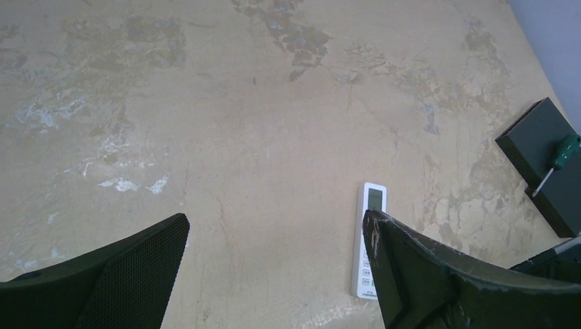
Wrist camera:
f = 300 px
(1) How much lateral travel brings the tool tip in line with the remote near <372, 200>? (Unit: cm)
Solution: 11.3 right
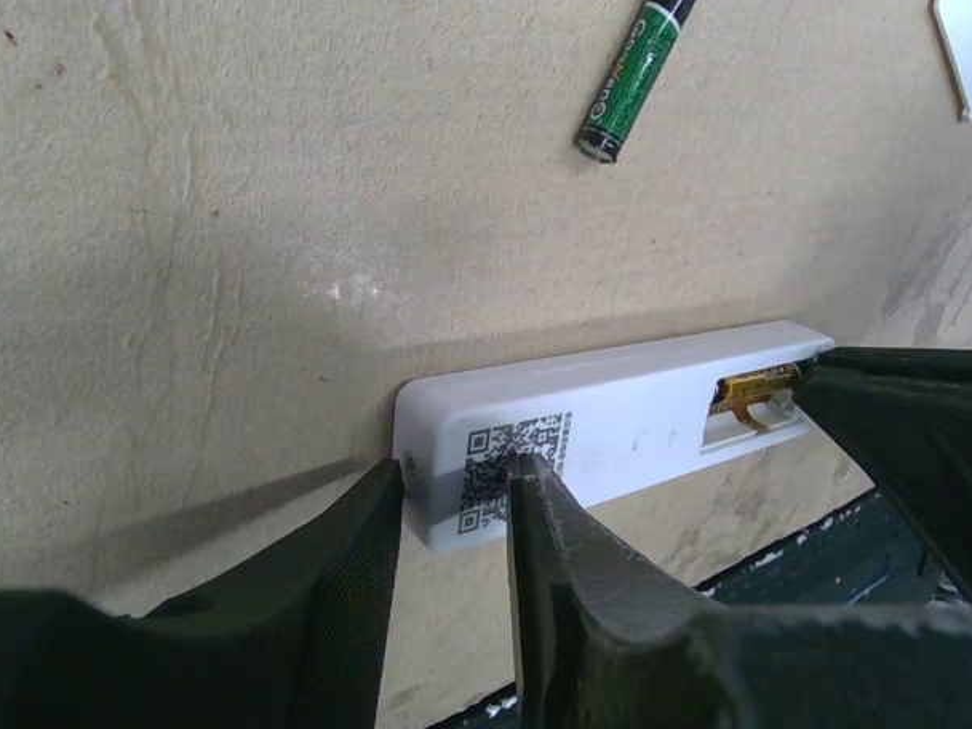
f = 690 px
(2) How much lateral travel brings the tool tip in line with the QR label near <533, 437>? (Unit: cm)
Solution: 1.5 right
